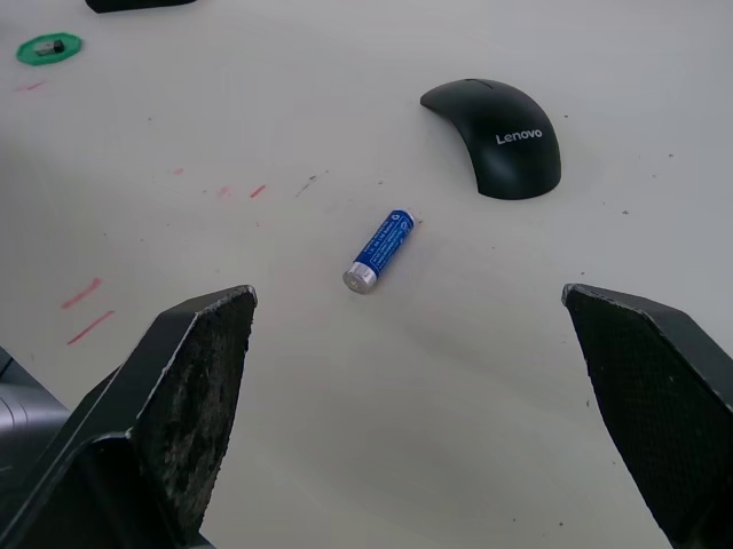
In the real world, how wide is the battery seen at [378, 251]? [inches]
0.5 in
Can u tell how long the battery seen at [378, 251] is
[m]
0.049 m
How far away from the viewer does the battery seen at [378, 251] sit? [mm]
212 mm
